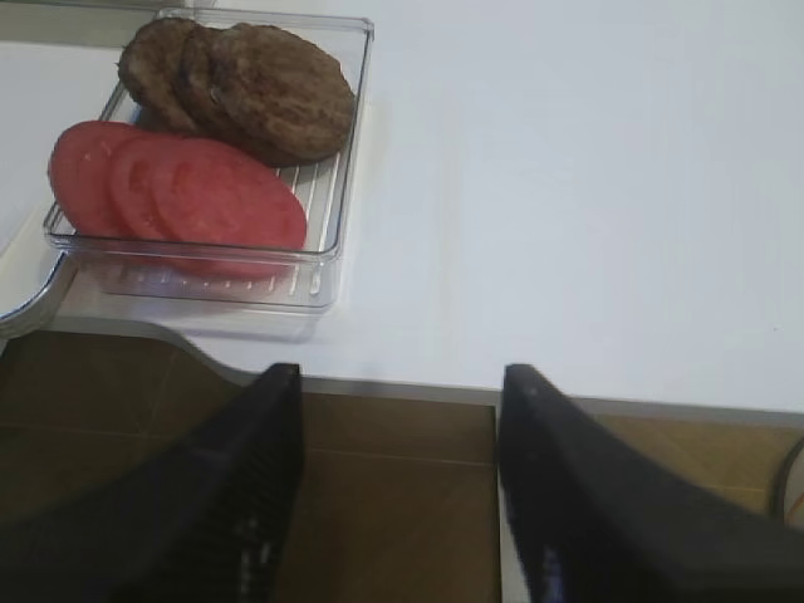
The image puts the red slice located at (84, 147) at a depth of 29.1cm.
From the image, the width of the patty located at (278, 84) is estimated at 8.5cm.
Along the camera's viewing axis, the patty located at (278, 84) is 35.6cm out.
